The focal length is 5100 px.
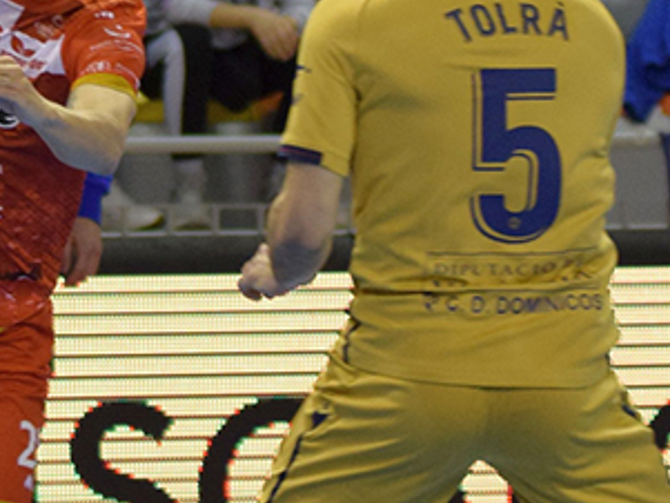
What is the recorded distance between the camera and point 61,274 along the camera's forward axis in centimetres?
1119

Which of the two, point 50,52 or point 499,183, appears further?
point 50,52

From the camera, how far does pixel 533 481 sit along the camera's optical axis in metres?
8.87

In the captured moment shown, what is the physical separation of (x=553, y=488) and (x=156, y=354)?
710 centimetres

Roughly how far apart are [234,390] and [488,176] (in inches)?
287

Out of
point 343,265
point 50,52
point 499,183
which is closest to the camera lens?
point 499,183

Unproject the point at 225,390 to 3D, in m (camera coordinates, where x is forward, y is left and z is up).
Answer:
(15.94, 0.34, -0.43)

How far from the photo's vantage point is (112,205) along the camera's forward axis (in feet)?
62.8

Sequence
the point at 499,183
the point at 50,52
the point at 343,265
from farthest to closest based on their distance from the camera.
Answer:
the point at 343,265 > the point at 50,52 > the point at 499,183

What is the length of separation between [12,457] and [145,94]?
9.92 metres

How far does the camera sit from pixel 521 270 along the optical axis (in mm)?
8732

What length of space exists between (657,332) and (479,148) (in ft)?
25.6

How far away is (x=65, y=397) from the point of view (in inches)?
623

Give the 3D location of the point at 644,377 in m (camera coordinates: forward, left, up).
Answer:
(16.41, -0.99, -0.40)

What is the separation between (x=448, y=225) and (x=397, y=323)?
0.19m

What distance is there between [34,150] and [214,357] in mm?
5456

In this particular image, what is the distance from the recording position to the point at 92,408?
1583cm

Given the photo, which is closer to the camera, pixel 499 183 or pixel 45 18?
pixel 499 183

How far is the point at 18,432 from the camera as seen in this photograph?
10.5m

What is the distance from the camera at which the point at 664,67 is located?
22011mm

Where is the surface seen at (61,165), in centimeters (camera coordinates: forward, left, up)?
(1065, 57, 18)

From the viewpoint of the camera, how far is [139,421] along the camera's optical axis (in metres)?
15.8

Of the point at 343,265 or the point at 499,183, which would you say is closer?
the point at 499,183
